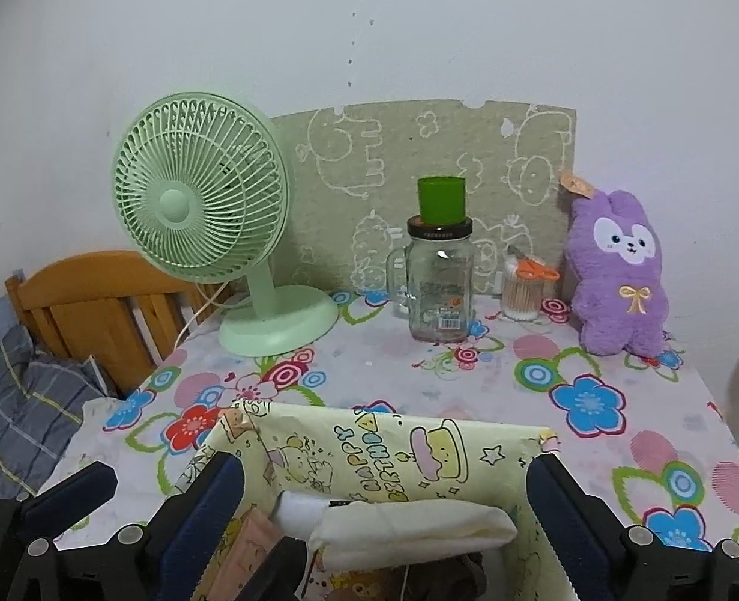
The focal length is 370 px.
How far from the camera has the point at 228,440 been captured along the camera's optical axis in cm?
20.1

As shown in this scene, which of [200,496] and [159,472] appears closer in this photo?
[200,496]

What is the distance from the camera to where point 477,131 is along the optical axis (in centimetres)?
44.4

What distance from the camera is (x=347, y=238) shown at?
1.826 ft

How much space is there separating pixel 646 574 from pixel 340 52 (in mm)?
565

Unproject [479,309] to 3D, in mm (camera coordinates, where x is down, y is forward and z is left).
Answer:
(10, 495, -152)

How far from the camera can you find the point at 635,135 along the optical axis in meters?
0.379

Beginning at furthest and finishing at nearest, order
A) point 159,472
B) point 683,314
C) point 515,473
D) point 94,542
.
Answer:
1. point 683,314
2. point 159,472
3. point 94,542
4. point 515,473

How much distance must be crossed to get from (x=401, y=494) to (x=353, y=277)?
0.407 metres

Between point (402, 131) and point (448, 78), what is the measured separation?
9.9 centimetres

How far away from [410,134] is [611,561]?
501 mm

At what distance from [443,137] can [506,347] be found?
287 mm

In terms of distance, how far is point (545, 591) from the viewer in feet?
0.356

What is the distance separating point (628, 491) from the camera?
0.212 m

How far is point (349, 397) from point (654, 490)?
0.302 m

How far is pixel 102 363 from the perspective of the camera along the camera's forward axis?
2.647 feet

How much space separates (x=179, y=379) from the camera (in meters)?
0.418

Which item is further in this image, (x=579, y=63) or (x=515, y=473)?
(x=579, y=63)

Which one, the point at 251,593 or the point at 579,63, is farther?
the point at 579,63

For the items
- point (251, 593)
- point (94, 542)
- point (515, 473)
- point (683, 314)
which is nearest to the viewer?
point (251, 593)

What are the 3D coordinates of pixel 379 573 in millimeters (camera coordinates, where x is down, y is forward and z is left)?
(152, 167, -4)

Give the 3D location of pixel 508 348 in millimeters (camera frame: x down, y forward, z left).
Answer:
(53, 408, -161)

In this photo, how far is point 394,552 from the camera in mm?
129
